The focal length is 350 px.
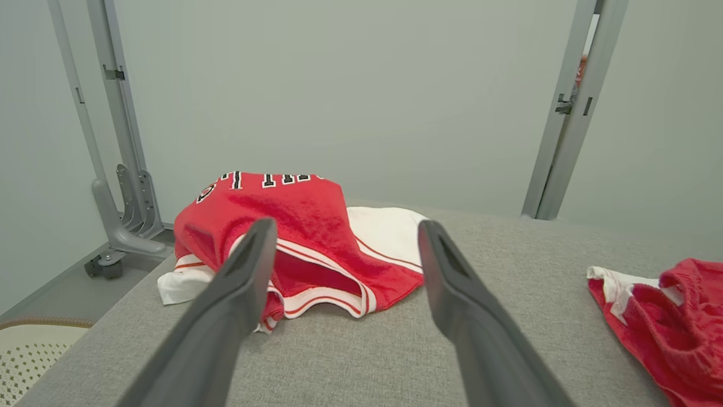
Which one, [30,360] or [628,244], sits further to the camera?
[30,360]

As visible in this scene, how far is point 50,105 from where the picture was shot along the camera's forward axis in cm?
67.3

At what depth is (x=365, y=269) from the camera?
1.064ft

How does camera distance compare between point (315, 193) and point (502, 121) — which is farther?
point (502, 121)

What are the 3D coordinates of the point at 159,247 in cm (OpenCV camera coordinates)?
(-52.0, 11.2, 86.5)

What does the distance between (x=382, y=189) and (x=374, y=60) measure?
0.283m

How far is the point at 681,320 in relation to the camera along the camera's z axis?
0.828 ft

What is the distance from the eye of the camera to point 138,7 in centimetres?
75.0

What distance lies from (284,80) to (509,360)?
0.791 m

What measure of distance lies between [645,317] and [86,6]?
43.05 inches

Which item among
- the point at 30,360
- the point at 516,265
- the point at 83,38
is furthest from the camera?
the point at 83,38

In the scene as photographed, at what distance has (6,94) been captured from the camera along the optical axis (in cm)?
58.4

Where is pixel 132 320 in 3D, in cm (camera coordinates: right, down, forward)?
(-20.5, 10.5, 29.6)

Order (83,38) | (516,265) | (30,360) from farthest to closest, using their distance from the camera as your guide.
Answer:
(83,38) → (30,360) → (516,265)

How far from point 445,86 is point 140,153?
79.3 cm

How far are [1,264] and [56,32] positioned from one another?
18.96 inches

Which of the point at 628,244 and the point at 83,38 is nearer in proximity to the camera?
the point at 628,244

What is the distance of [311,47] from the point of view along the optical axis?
28.90 inches

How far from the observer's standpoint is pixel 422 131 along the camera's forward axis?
771mm

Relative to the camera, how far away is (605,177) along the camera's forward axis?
74.9 cm

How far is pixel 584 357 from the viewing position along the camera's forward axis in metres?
0.273

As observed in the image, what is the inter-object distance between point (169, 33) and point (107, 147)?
0.327 meters

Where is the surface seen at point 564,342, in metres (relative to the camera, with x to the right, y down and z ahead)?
(0.161, 0.111, 0.286)
